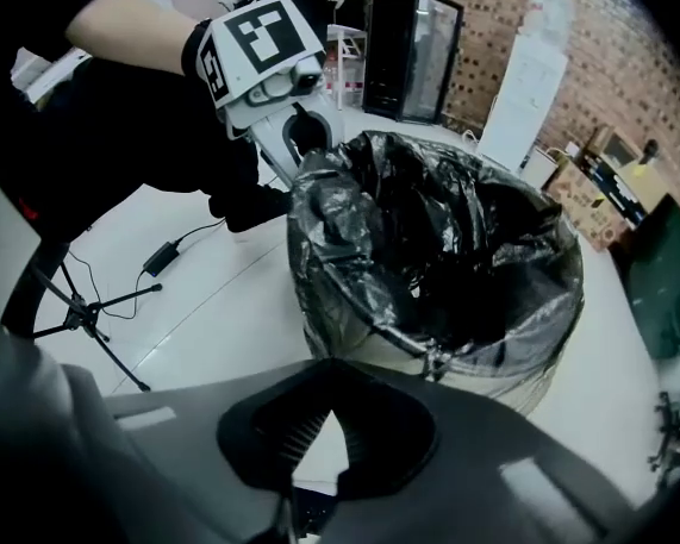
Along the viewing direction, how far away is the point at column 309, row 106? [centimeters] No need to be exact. 14
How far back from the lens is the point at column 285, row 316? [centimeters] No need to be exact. 39
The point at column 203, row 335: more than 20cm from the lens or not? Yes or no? yes
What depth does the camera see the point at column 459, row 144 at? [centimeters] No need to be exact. 98
